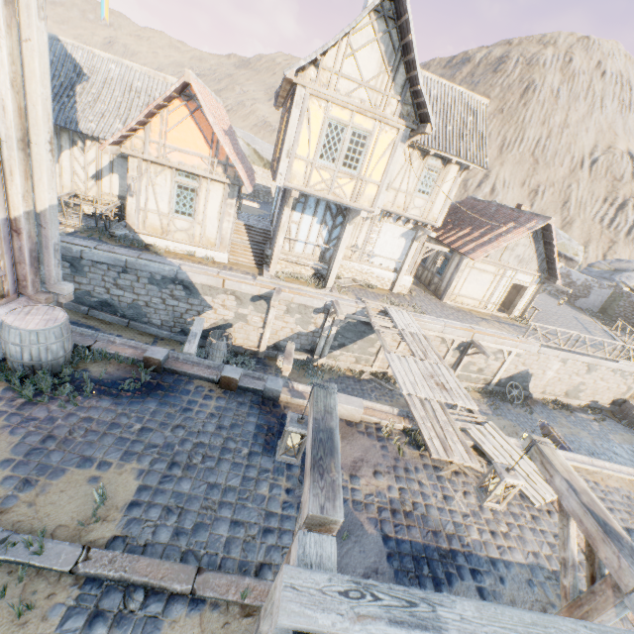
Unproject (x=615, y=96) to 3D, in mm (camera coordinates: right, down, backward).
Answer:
(63009, -46499, -66875)

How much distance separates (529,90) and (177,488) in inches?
3614

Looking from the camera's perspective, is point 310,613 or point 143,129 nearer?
point 310,613

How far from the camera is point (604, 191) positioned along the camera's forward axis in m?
54.8

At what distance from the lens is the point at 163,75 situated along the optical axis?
14.3m

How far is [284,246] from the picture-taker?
1454 centimetres

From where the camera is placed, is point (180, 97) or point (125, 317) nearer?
point (180, 97)

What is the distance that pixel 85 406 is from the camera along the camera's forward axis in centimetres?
582

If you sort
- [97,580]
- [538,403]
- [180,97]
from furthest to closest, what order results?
[538,403], [180,97], [97,580]

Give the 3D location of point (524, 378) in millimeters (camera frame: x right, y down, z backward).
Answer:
(11754, 3506, -17953)

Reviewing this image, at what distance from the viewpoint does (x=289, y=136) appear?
10641 mm

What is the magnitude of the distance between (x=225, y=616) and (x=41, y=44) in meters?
9.01

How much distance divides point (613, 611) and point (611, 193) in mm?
74214

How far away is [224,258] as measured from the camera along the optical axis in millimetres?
14039

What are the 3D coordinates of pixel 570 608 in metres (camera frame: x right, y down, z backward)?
(2.35, 2.71, -2.94)

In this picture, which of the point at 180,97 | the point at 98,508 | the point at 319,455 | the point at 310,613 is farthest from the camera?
the point at 180,97

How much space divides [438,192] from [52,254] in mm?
15080

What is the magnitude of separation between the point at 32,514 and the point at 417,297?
1737 centimetres

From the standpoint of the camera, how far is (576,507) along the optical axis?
3084mm

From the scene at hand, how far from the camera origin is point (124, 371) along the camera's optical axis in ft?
22.4

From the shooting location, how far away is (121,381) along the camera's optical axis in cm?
657

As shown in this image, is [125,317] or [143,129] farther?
[125,317]

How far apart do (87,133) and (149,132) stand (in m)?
3.57
